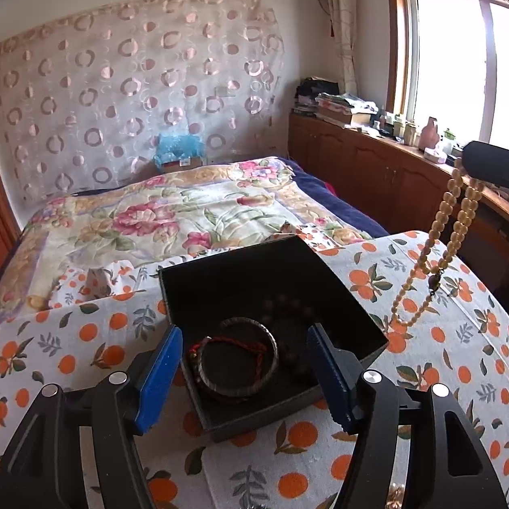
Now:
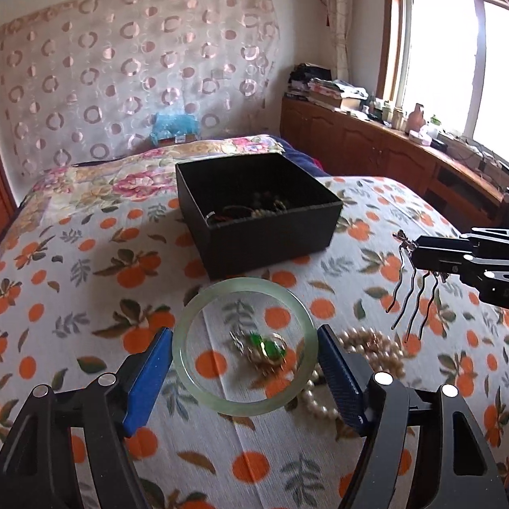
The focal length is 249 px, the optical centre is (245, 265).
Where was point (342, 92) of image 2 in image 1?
[352, 107]
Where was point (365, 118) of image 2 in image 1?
[377, 135]
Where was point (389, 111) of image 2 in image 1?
[401, 126]
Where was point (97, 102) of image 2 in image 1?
[97, 124]
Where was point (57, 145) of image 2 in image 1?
[58, 169]
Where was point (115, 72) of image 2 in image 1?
[114, 93]
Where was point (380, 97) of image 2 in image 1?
[391, 110]
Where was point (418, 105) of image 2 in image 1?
[431, 118]
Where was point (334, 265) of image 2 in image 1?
hidden
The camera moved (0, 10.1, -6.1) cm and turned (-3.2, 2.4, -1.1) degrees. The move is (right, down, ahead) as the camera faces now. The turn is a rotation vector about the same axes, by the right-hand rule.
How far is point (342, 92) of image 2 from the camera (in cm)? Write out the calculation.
In image 1: (352, 107)
Lens distortion: too large to triangulate
Depth by eye ≈ 129.4 cm
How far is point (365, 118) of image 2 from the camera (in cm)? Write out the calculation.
In image 1: (377, 135)
Lens distortion: too large to triangulate
Depth by eye ≈ 131.5 cm
